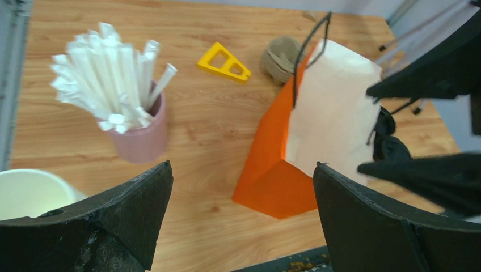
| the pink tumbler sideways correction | 171 millimetres to the left |
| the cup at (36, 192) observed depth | 212 millimetres |
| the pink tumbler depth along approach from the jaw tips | 166 millimetres |
